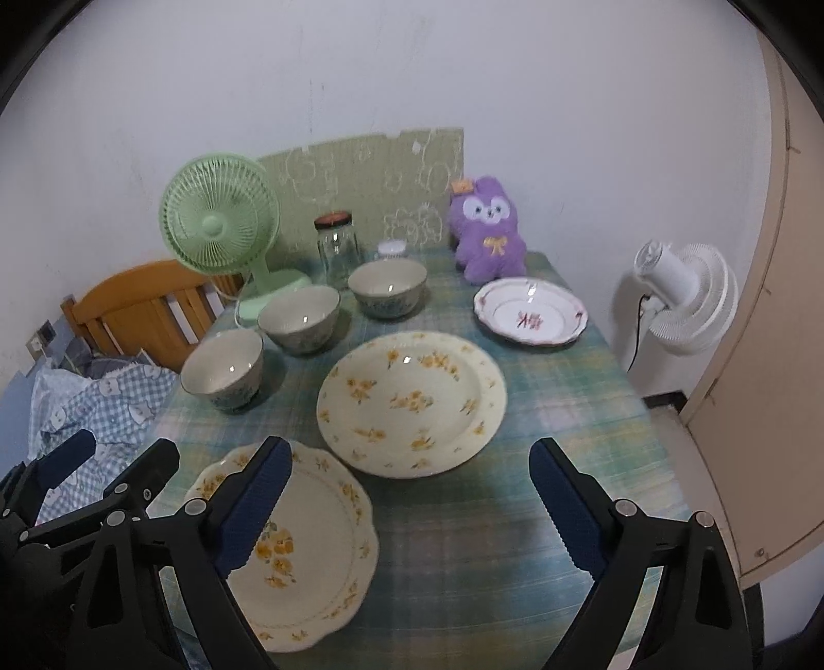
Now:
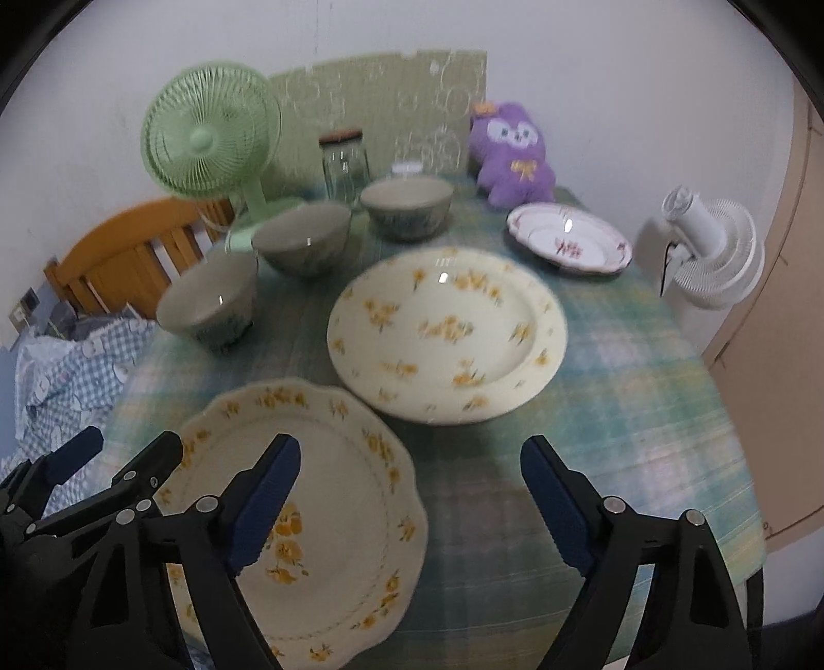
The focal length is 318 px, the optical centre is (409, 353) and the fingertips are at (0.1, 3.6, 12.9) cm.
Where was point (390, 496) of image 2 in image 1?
[356, 527]
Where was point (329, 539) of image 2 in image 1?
[312, 557]
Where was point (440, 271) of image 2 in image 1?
[409, 352]
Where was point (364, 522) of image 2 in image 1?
[337, 546]
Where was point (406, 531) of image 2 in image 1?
[364, 552]
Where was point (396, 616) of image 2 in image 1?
[352, 610]
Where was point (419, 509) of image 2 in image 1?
[374, 538]
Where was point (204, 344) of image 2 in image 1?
[220, 407]
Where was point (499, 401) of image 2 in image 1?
[440, 462]
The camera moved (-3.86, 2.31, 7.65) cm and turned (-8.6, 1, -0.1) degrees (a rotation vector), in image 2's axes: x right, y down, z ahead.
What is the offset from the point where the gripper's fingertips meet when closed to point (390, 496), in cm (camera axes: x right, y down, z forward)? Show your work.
In image 1: (356, 527)
Lens distortion: too large to triangulate
Estimated depth ≈ 18.1 cm
Right of the camera ≈ -1.2 cm
Down from the camera ≈ 8.8 cm
From the fingertips = (right, down, depth) - fingertips = (-1.2, 8.8, 18.1) - (0.1, 3.6, 12.9) = (-1.3, 5.2, 5.2) cm
Is that point where the fingertips would close? no
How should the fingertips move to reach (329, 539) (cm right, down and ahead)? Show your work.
In image 1: (312, 557)
Lens distortion: too large to triangulate
Estimated depth ≈ 17.8 cm
Right of the camera ≈ -5.3 cm
Down from the camera ≈ 12.2 cm
From the fingertips = (right, down, depth) - fingertips = (-5.3, 12.2, 17.8) - (0.1, 3.6, 12.9) = (-5.4, 8.6, 4.9) cm
Is that point where the fingertips would close? no
